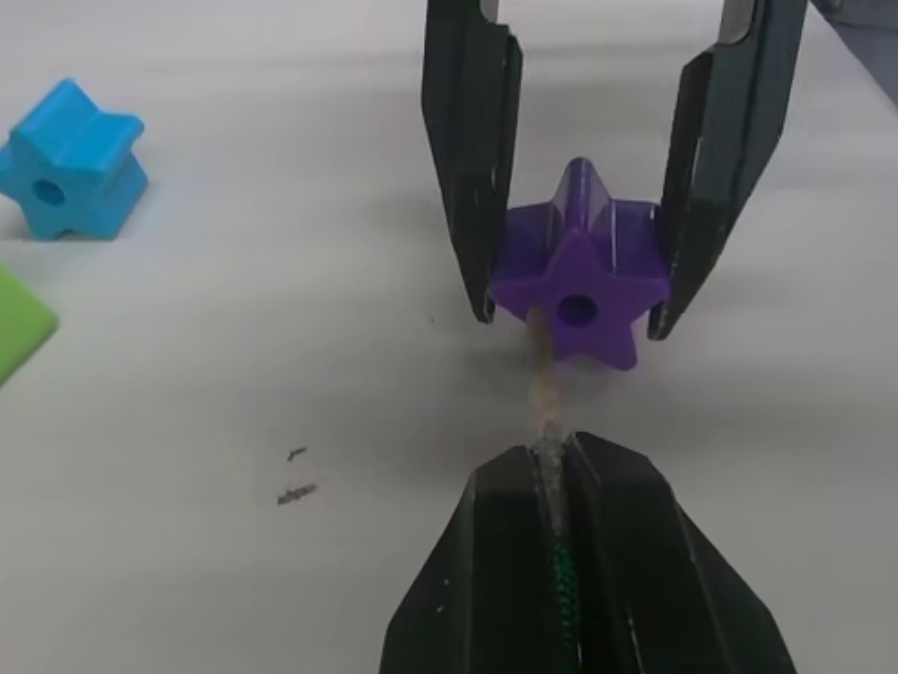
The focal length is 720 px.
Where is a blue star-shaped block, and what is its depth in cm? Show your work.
Pixel: (70, 168)
Endpoints: (29, 225), (119, 115)
Size in the image = sqrt((119 - 29)**2 + (225 - 115)**2) = 142 px
Real size ~ 3.7 cm
Depth = focal length * real size / size in the image = 720 * 3.7 / 142 = 18.8 cm
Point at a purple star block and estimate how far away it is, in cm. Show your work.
Pixel: (580, 259)
Endpoints: (506, 228), (661, 301)
Size in the image = sqrt((661 - 506)**2 + (301 - 228)**2) = 171 px
Real size ~ 3.2 cm
Depth = focal length * real size / size in the image = 720 * 3.2 / 171 = 13.5 cm
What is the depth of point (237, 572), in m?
0.12
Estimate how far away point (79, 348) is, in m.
0.16
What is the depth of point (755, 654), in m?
0.06
